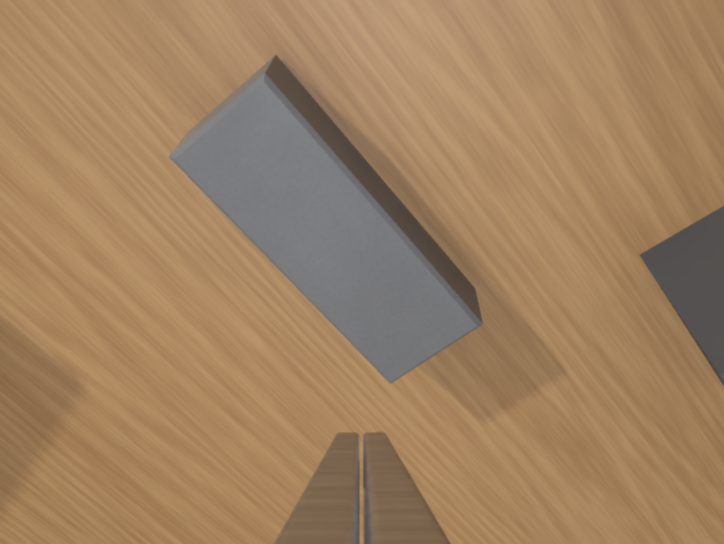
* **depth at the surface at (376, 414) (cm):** 21.8
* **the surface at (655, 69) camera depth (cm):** 17.0
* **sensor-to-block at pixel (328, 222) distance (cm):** 16.8
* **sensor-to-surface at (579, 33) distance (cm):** 16.7
